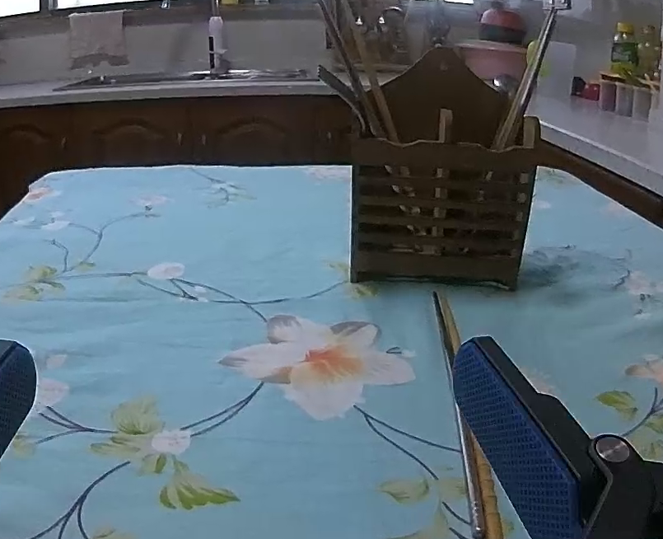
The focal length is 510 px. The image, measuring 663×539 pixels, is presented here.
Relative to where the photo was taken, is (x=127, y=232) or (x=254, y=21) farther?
(x=254, y=21)

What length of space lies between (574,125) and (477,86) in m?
0.571

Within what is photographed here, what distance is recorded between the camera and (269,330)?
341mm

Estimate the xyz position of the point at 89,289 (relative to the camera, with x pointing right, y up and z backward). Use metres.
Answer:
(-0.187, -0.020, -0.366)

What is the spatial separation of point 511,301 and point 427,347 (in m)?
0.099

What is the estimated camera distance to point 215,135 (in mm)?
1350

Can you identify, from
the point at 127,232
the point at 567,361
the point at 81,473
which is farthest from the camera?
the point at 127,232

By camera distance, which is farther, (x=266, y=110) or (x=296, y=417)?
(x=266, y=110)

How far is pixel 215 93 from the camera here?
129.0 cm

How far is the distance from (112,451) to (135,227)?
312mm

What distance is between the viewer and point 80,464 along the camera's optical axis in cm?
21.3

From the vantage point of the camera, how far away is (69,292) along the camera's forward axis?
14.21 inches

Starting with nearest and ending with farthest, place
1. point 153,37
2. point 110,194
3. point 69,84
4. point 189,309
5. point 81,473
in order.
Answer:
point 81,473, point 189,309, point 110,194, point 69,84, point 153,37

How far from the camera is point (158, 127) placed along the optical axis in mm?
1314

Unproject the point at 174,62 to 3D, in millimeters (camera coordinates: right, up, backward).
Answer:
(-580, 775, -1731)

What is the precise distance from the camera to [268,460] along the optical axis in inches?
9.28

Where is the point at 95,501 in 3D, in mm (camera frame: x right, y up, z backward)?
(-100, -109, -195)

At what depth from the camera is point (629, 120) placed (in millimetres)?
965

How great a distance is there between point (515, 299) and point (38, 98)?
1383mm

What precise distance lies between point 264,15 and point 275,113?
2.086 ft

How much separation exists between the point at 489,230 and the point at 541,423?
323 mm

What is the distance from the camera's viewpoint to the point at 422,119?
1.353 ft

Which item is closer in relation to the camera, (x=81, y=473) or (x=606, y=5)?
(x=81, y=473)
